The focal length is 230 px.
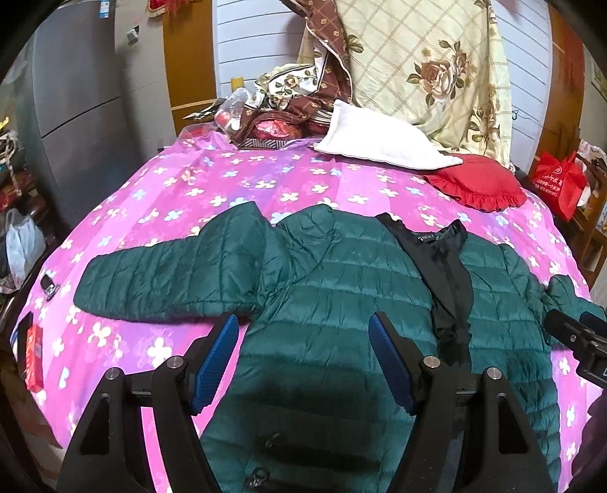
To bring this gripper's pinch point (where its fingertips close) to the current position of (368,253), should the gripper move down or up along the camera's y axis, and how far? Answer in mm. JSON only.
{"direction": "up", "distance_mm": 36}

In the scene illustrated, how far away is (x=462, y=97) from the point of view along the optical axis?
635 mm

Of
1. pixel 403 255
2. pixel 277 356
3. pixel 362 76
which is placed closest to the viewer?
pixel 277 356

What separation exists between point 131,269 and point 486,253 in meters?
0.603

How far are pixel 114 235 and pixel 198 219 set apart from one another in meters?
0.222

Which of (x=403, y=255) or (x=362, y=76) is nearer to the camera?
(x=403, y=255)

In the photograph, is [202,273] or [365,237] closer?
[202,273]

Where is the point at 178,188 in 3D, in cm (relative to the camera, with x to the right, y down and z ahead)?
(-31.0, -16.4, 50.4)

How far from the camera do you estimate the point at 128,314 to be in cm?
25.1

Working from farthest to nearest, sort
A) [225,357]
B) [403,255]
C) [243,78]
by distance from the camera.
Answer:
[243,78], [403,255], [225,357]

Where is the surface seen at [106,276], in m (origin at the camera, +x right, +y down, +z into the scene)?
(-0.329, 0.036, 0.283)

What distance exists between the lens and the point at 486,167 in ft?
1.678

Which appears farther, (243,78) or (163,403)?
(243,78)

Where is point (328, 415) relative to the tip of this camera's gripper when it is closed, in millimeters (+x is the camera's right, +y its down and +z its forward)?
(23, 110, 44)

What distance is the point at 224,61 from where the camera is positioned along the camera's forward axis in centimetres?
83.1

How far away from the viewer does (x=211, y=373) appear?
0.077 metres

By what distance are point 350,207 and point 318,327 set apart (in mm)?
286

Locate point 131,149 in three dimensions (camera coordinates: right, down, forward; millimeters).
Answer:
(-1129, -691, 1102)

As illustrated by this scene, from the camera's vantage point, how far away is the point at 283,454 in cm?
14.7

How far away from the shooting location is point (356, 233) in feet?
1.152

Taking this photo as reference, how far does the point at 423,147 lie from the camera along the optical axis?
1.898 ft

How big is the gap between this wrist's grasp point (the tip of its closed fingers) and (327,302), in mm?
138

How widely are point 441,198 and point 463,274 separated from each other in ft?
0.956

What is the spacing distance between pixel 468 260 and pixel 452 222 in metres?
0.101

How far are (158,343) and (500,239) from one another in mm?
676

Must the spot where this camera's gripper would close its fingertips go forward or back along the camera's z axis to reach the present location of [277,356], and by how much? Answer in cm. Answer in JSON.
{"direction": "forward", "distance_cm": 8.7}

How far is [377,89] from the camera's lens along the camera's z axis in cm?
75.1
